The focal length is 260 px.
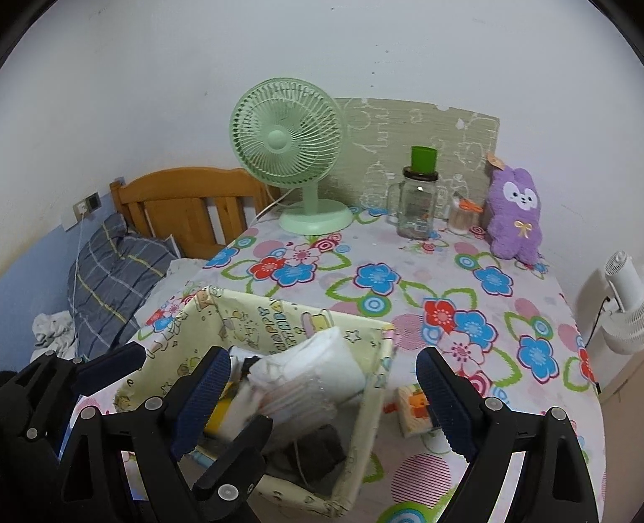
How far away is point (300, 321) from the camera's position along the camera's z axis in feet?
0.749

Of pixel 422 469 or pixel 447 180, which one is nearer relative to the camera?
pixel 422 469

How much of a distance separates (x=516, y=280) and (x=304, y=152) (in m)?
0.457

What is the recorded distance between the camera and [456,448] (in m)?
0.061

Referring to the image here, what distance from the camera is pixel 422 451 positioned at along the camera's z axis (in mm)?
185

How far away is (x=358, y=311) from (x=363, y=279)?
73 mm

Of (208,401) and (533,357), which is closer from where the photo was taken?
(208,401)

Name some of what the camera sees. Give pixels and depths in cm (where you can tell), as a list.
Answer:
- green desk fan [291,148]: 41.4 cm
- white fan [630,307]
- cotton-swab jar [461,219]: 51.6 cm
- pale yellow fabric box [367,395]: 16.1 cm
- small orange-and-white packet [413,412]: 20.2 cm
- purple plush rabbit [517,211]: 41.7 cm

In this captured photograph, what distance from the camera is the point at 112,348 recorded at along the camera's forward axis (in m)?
0.608

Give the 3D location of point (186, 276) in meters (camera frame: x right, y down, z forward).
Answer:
(-0.343, 0.033, 0.592)

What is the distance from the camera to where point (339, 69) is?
49.3 centimetres

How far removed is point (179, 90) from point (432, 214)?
85.7cm

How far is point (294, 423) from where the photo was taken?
0.163 m

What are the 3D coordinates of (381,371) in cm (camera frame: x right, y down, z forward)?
(4.2, 7.7, 16.7)

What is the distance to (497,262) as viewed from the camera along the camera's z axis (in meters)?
0.436

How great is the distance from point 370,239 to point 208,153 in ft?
1.962

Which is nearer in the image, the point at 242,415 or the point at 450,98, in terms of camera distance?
the point at 242,415

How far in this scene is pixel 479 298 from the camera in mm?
356
